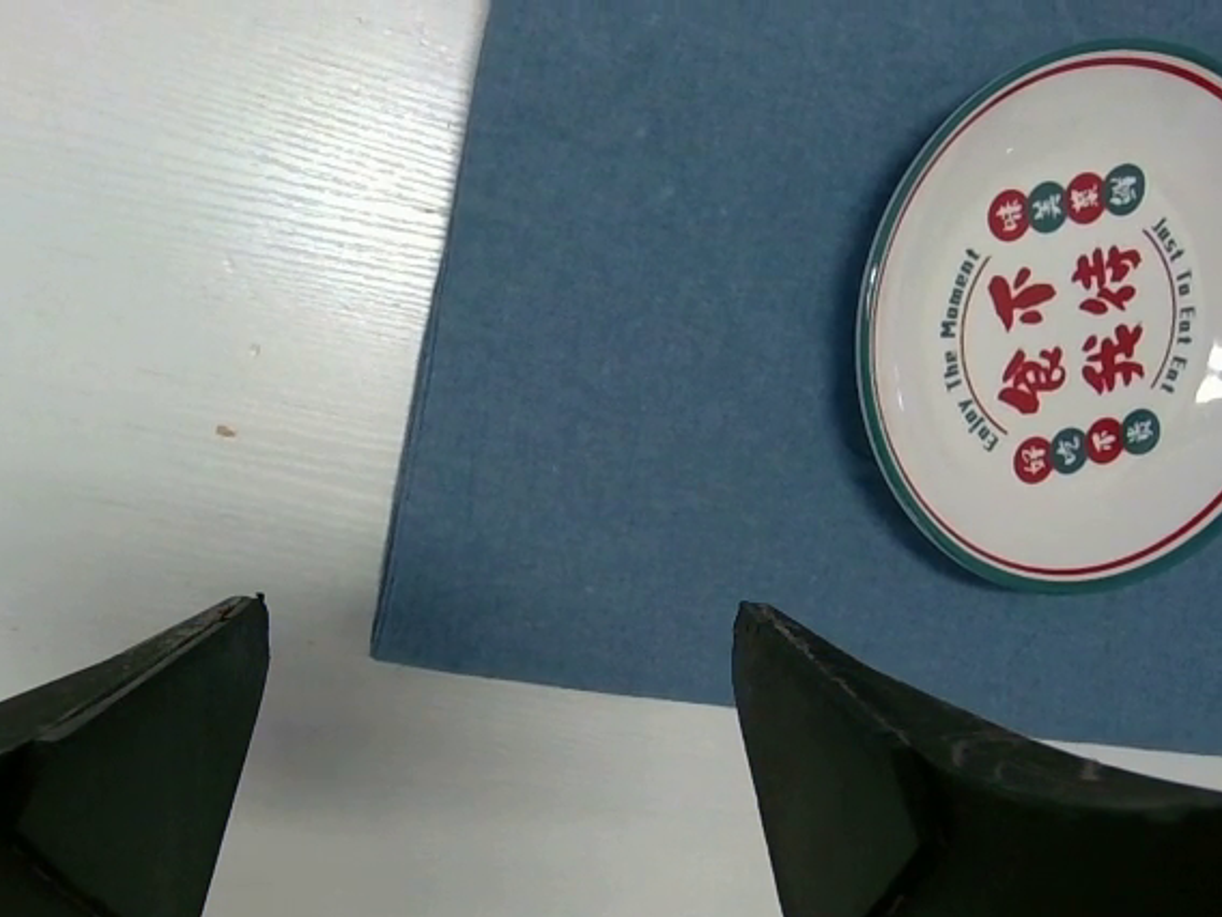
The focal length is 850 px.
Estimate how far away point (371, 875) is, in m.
0.323
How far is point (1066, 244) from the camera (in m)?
0.319
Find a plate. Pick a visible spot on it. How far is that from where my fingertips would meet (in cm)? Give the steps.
Where the fingertips would meet: at (495, 620), depth: about 14.9 cm
Plate: at (1046, 323), depth: about 32.4 cm
Forward = object depth - fingertip depth = 32.4 - 14.9 = 17.5 cm
Right of the fingertips: about 20.7 cm
Down from the fingertips: about -9.4 cm
Total distance = sqrt(forward^2 + right^2 + down^2) = sqrt(17.5^2 + 20.7^2 + (-9.4)^2) = 28.7 cm
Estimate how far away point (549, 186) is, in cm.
28.5
